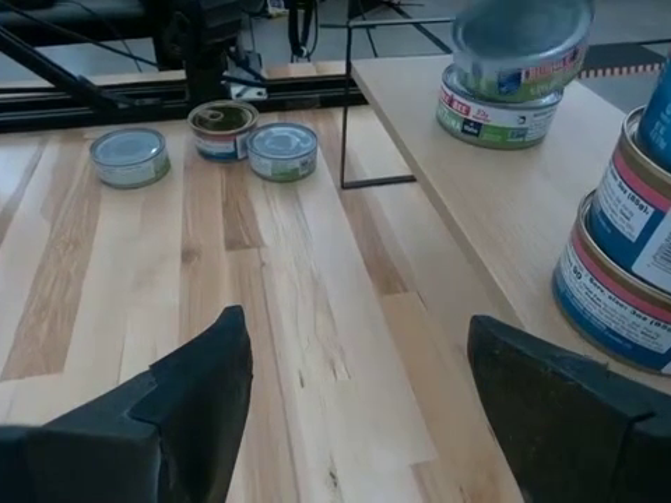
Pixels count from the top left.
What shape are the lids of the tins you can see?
Round

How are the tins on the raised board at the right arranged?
They are stacked on top of one another in two piles.

Point (576, 440) is how far from the camera? Round it. Use a full sentence.
In this image, the depth of point (576, 440) is roughly 0.07 meters.

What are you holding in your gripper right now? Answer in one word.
Nothing

